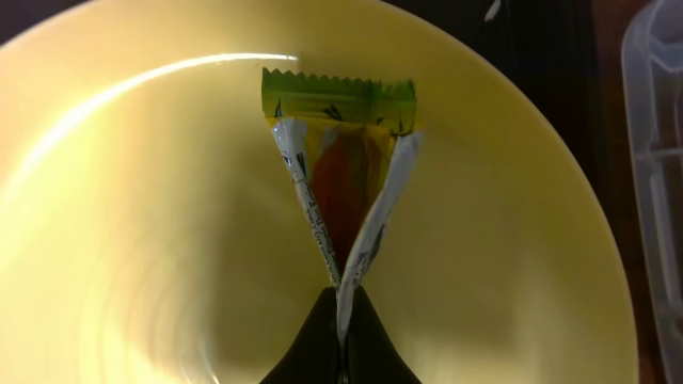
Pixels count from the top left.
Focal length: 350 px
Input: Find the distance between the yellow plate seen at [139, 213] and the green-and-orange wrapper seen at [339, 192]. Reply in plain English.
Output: In the real scene, the yellow plate seen at [139, 213] and the green-and-orange wrapper seen at [339, 192] are separated by 5.7 cm, point to point.
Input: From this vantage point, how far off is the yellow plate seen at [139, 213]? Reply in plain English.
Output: Relative to the camera, the yellow plate seen at [139, 213] sits at a depth of 9.6 cm.
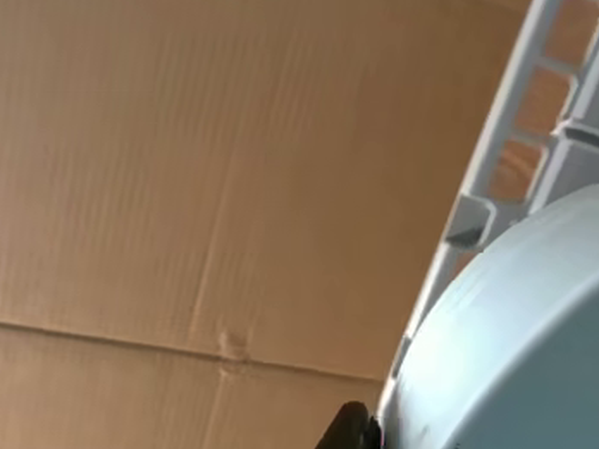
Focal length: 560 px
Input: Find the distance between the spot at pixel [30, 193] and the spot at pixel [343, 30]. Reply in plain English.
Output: In the real scene, the spot at pixel [30, 193] and the spot at pixel [343, 30] are separated by 29.1 cm, point to point.
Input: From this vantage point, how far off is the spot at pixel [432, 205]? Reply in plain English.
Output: Relative to the camera, the spot at pixel [432, 205] sits at a depth of 52.6 cm.
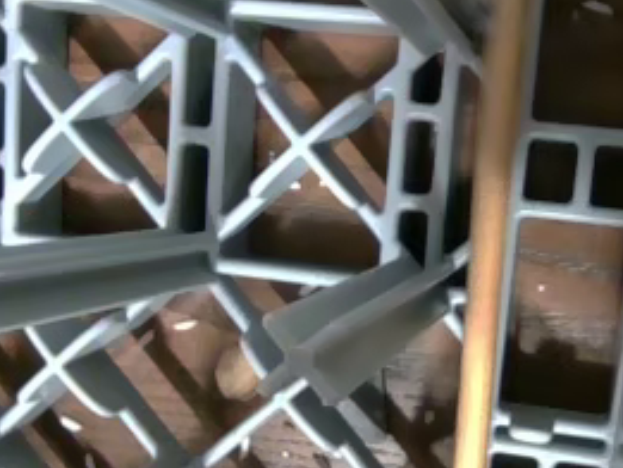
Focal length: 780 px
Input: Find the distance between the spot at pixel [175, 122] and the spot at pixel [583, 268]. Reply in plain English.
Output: In the real scene, the spot at pixel [175, 122] and the spot at pixel [583, 268] are separated by 9.3 cm, point to point.
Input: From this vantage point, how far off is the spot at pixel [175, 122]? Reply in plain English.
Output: Relative to the camera, the spot at pixel [175, 122] sits at a depth of 17.5 cm.
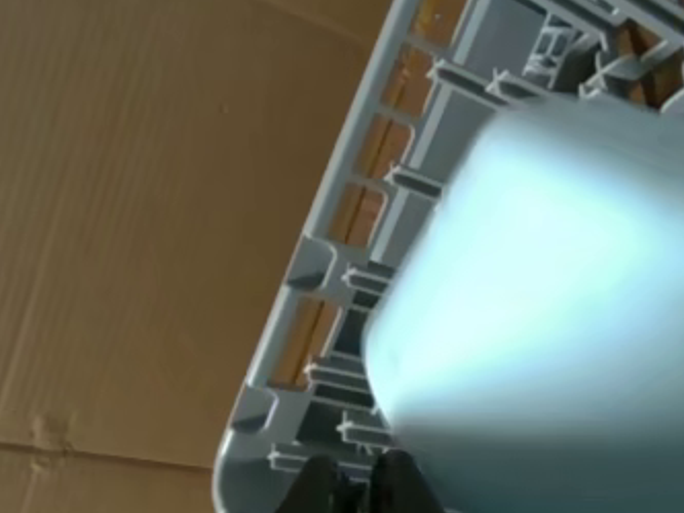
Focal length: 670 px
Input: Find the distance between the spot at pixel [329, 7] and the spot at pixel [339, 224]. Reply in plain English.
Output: In the real scene, the spot at pixel [329, 7] and the spot at pixel [339, 224] are separated by 20.6 cm, point to point.
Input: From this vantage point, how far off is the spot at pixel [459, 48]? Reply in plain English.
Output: Relative to the camera, the spot at pixel [459, 48] sits at a depth of 37.9 cm.
